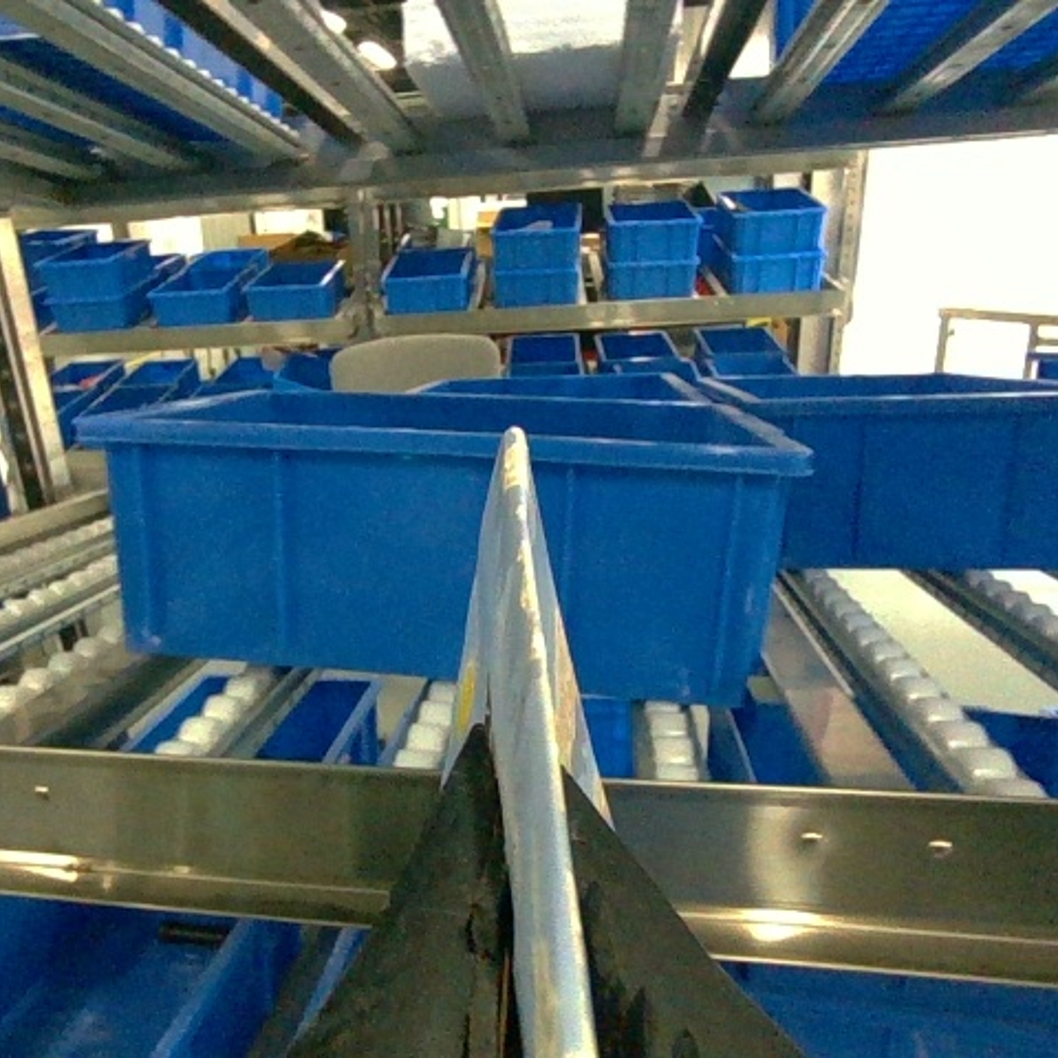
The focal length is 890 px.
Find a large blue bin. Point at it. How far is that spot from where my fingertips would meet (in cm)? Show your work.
Where the fingertips would meet: pixel (500, 744), depth: about 10.1 cm
Large blue bin: pixel (300, 527), depth: about 59.9 cm
Forward = object depth - fingertip depth = 59.9 - 10.1 = 49.8 cm
Right of the fingertips: about -9.1 cm
Down from the fingertips: about -3.4 cm
Straight-line distance = sqrt(forward^2 + right^2 + down^2) = sqrt(49.8^2 + (-9.1)^2 + (-3.4)^2) = 50.7 cm
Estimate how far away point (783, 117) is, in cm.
105.8
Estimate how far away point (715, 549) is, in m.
0.546
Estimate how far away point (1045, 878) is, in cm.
43.1
